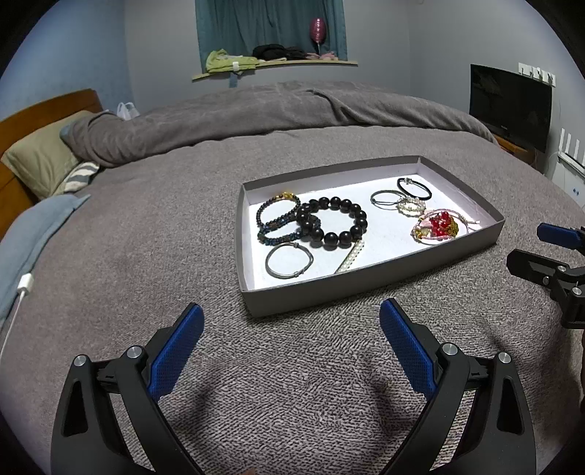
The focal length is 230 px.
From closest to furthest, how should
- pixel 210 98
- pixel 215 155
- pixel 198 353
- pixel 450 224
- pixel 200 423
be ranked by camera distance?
pixel 200 423 → pixel 198 353 → pixel 450 224 → pixel 215 155 → pixel 210 98

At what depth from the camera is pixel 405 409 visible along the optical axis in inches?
3.84

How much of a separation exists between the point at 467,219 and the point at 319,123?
1.770ft

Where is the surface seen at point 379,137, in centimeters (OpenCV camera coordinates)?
(23.2, -27.9, 52.4)

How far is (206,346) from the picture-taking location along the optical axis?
0.500 ft

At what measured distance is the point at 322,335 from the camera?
0.153m

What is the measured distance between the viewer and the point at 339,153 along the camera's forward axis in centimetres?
43.5

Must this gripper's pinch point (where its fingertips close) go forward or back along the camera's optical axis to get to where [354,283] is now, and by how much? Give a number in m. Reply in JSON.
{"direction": "forward", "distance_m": 0.033}

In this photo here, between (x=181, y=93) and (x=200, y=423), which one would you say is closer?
(x=200, y=423)

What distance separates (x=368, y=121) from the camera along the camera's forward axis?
2.034ft

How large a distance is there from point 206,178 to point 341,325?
0.373 m

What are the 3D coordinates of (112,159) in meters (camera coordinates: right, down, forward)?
(-0.696, -0.318, 0.621)

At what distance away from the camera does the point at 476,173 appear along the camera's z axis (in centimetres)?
34.1

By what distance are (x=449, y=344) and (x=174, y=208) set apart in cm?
37.3

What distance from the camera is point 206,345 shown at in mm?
153

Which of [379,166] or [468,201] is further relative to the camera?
[379,166]

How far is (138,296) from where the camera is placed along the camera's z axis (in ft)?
0.636

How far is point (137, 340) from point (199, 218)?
0.185 meters

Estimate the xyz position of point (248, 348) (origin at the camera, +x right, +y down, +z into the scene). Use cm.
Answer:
(-3.3, 7.9, 15.2)

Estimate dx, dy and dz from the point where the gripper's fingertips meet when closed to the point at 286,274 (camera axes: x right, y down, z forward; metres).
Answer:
(-0.006, -0.005, 0.073)

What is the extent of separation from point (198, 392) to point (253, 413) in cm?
4.2

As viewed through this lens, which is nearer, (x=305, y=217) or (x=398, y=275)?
(x=398, y=275)

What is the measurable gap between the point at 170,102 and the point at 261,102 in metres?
1.730

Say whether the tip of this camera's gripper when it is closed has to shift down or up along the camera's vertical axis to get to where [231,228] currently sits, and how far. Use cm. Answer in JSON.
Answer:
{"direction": "up", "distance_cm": 5.1}

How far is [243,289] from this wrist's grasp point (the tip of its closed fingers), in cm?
4.2

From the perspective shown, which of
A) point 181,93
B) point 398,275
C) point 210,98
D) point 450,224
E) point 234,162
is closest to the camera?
point 398,275

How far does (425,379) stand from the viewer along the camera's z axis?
0.056 meters
